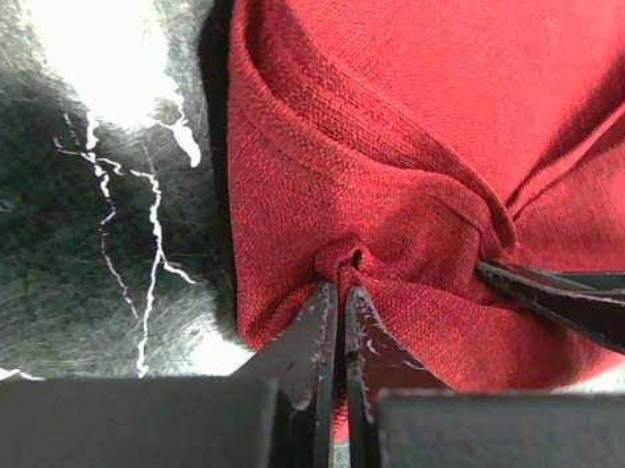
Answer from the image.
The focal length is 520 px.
<question>Can you tell me the distance from the gripper's fingers to the cloth seen at (x=464, y=86)?
(A) 0.116 m
(B) 0.079 m</question>
<answer>(B)</answer>
